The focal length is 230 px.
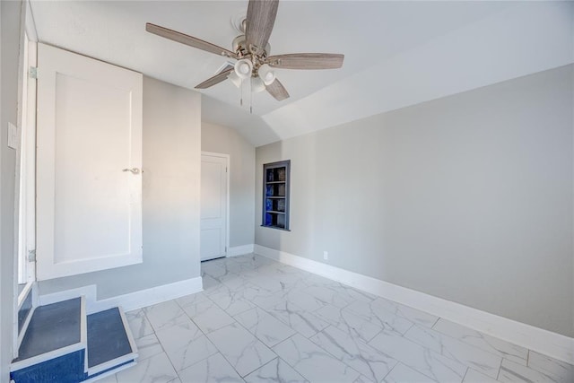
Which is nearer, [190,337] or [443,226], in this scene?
[190,337]

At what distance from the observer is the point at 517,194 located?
2057mm

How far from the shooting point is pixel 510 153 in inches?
82.4

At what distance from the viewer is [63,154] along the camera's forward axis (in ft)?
6.78

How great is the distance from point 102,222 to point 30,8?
5.76ft

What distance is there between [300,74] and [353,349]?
9.01ft

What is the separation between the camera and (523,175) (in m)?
2.03

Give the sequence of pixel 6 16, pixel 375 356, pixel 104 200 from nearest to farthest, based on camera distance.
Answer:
pixel 6 16
pixel 375 356
pixel 104 200

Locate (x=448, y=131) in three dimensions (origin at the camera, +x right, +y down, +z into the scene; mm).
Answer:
(1740, -646, 2447)

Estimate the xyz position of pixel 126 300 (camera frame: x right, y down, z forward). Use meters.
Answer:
(-1.74, 1.18, 2.48)

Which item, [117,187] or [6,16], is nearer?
[6,16]

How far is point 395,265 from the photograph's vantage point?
284 cm

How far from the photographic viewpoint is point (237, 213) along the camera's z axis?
479 cm

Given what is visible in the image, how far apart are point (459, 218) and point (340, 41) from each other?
2113 millimetres

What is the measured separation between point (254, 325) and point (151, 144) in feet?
7.48

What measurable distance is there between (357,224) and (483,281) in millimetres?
1429

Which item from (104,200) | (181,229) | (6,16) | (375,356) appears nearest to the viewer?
(6,16)

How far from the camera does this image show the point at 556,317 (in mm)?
1873

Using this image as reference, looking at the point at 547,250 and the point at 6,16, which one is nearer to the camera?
the point at 6,16

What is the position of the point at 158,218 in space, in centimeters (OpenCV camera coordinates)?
(-153, 32, 270)

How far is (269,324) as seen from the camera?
2.27m

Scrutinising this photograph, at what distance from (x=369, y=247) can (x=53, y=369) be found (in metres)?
3.12

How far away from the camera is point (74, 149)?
2.11 m
